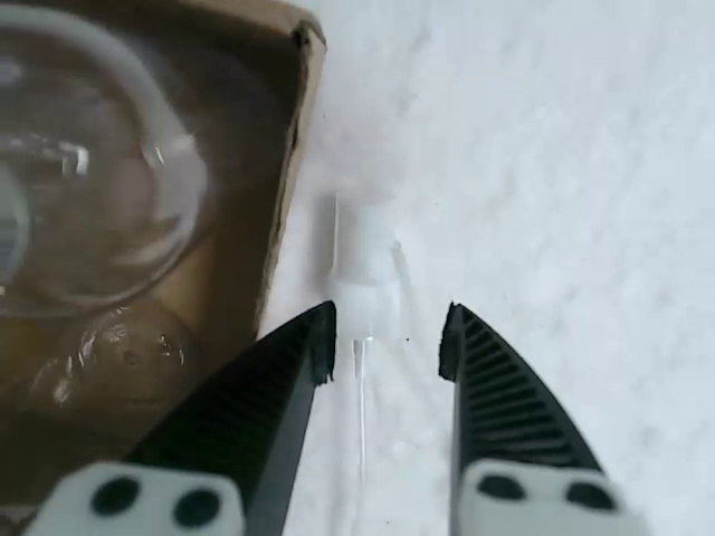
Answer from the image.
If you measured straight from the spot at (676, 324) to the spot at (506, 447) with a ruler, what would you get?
~4.7 inches
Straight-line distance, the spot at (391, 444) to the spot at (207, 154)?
~4.7 inches
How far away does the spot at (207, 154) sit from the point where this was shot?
~6.1 inches
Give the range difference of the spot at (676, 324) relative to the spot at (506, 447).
~3.4 inches
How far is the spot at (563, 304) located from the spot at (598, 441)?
~2.3 inches
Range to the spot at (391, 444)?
~7.4 inches
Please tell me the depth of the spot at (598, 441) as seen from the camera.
~7.3 inches
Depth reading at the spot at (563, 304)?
~6.7 inches
